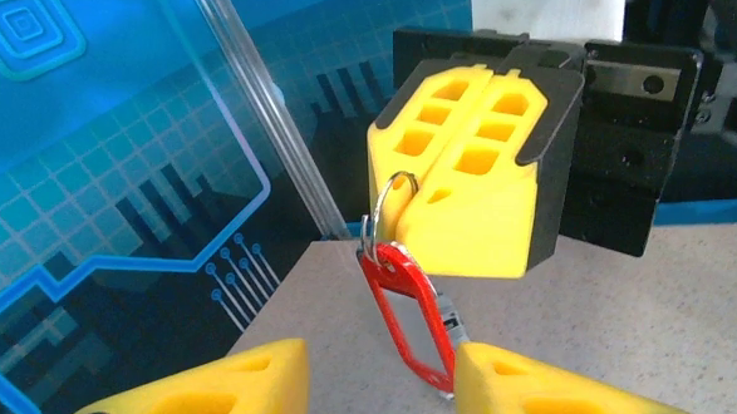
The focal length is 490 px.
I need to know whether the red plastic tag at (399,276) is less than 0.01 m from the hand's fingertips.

No

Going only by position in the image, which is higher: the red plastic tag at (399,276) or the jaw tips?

The red plastic tag at (399,276)

